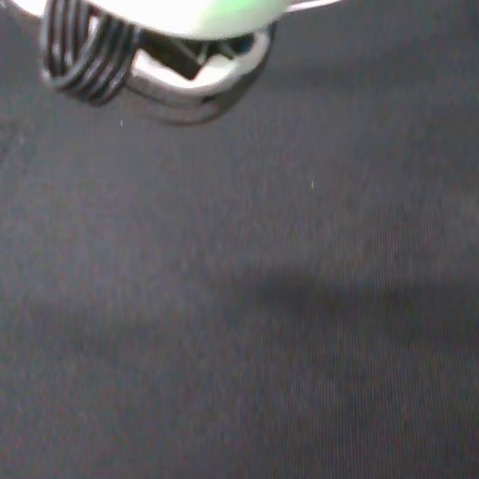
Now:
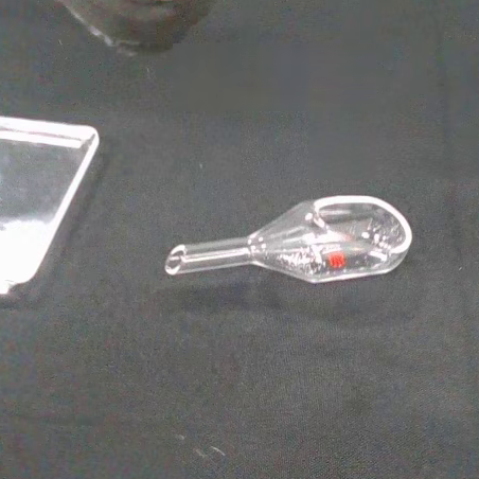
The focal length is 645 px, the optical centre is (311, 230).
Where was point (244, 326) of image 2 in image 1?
[169, 330]
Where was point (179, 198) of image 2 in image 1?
[89, 171]
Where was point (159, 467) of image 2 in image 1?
out of view
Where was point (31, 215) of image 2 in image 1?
out of view
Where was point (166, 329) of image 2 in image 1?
[58, 357]
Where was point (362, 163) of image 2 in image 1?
[340, 58]
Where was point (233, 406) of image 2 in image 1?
[148, 463]
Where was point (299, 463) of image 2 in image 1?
out of view
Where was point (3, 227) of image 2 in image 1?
out of view
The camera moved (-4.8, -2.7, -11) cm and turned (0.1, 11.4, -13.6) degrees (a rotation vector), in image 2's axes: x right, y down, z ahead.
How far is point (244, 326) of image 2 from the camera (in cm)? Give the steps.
In image 1: (169, 330)
Lens distortion: small
Corrected for the turn = (169, 330) rotated by (-0.1, -11.4, 13.6) degrees = (6, 284)
Parallax in x = 6 - 244 = -238 px
Pixels from centre = 6 - 311 = -305 px
Depth = (focal length * move right - pixels from centre * move ahead) / parallax = (645 * (-4.8) - (-305) * (-11)) / (-238) = (-3096 - 3355) / (-238) = -6451 / (-238) = 27.1 cm
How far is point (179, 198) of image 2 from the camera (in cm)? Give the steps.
In image 1: (89, 171)
Lens distortion: small
Corrected for the turn = (89, 171) rotated by (-0.1, -11.4, 13.6) degrees = (-43, 95)
Parallax in x = -43 - 179 = -222 px
Pixels from centre = -43 - 311 = -354 px
Depth = (focal length * move right - pixels from centre * move ahead) / parallax = (645 * (-4.8) - (-354) * (-11)) / (-222) = (-3096 - 3894) / (-222) = -6990 / (-222) = 31.5 cm
